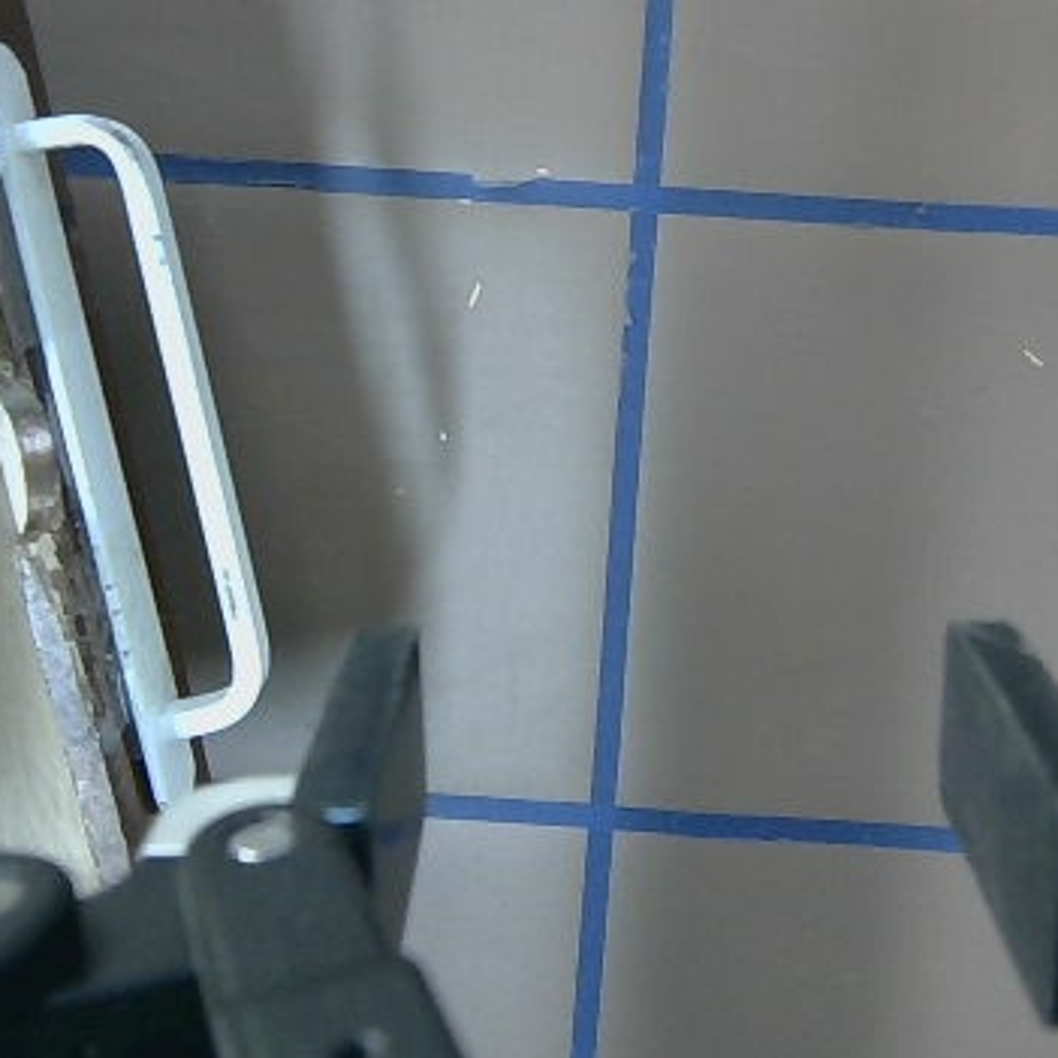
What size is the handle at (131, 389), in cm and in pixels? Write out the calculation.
True span ≈ 16.0 cm
Edges: (66, 117), (213, 730)
Apparent span = √((213 - 66)² + (730 - 117)²) = 630 px
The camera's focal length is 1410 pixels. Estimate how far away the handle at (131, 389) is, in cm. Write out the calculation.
Distance from the camera = focal length × true span / apparent span = 1410 × 16.0 / 630 = 35.8 cm
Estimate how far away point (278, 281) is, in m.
0.51
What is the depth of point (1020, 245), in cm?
50.5
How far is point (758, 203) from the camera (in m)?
0.50
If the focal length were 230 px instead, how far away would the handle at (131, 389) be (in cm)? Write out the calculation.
Distance from the camera = focal length × true span / apparent span = 230 × 16.0 / 630 = 5.8 cm
